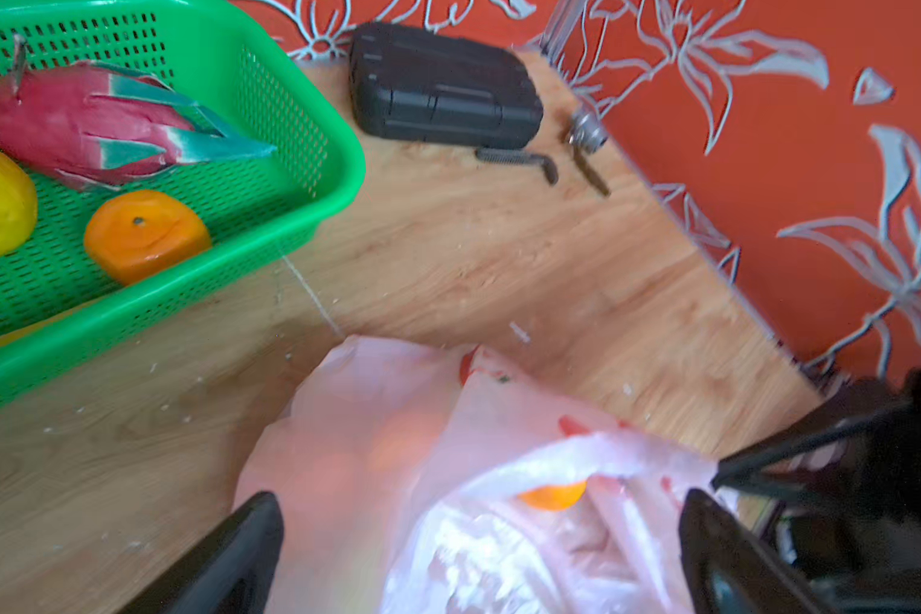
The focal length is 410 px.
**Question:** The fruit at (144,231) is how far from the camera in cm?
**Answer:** Relative to the camera, the fruit at (144,231) sits at a depth of 30.1 centimetres.

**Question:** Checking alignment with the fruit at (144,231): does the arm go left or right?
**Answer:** To line up with the fruit at (144,231), the gripper must shift left.

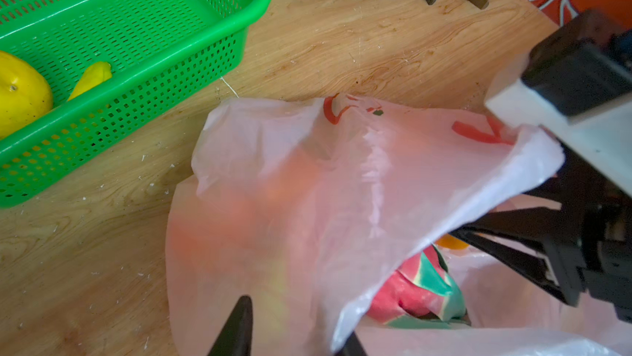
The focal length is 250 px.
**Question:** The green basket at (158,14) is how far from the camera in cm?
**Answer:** Relative to the camera, the green basket sits at a depth of 33.5 centimetres.

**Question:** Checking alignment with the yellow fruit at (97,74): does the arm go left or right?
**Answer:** To line up with the yellow fruit at (97,74), the gripper must shift left.

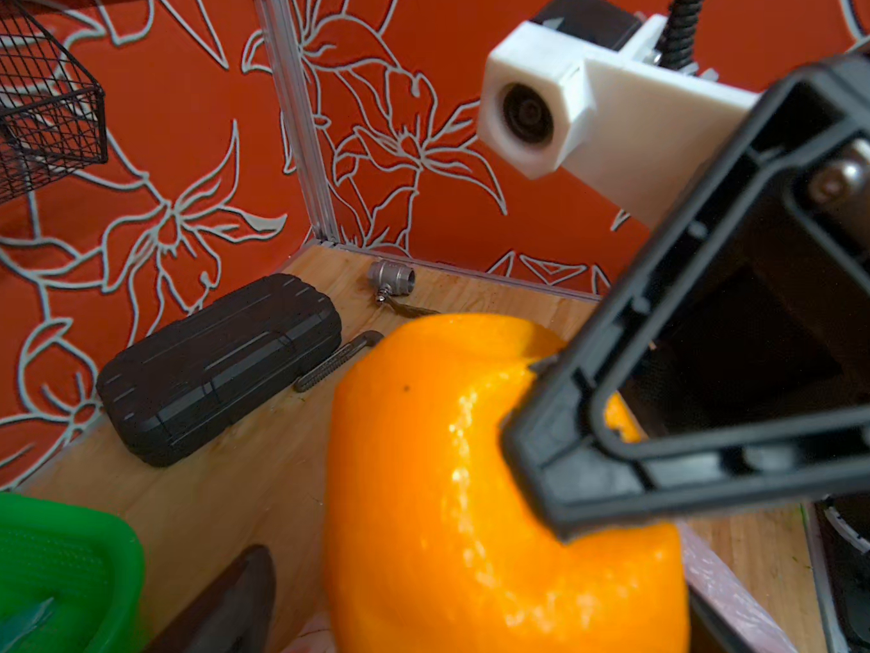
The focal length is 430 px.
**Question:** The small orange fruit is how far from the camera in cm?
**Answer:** Relative to the camera, the small orange fruit sits at a depth of 5.5 centimetres.

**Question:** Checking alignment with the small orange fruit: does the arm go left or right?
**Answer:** To line up with the small orange fruit, the gripper must shift right.

